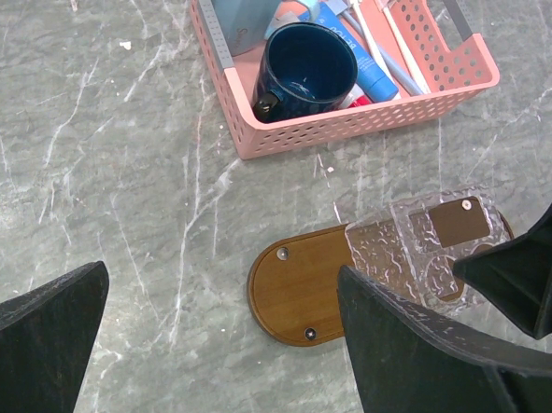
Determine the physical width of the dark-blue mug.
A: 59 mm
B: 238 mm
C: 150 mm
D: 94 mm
D

